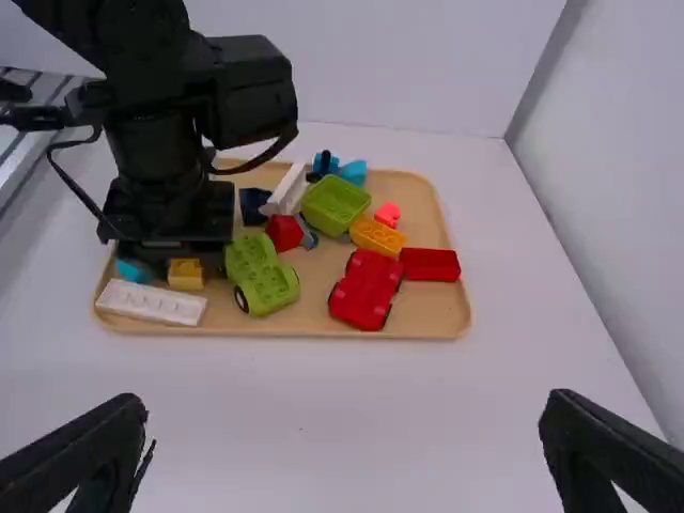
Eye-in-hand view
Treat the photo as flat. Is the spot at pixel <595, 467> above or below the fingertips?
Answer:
Below
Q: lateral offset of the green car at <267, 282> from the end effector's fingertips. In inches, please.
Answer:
3.1 inches left
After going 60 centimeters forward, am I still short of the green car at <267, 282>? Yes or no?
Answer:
No
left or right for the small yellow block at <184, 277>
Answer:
Left
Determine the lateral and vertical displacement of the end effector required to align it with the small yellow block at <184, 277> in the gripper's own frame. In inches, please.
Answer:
6.2 inches left, then 4.7 inches down
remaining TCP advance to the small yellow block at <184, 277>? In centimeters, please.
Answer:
Approximately 28.8 centimeters
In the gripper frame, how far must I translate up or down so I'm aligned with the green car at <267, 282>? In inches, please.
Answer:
5.1 inches down
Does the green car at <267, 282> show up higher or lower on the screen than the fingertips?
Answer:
Higher
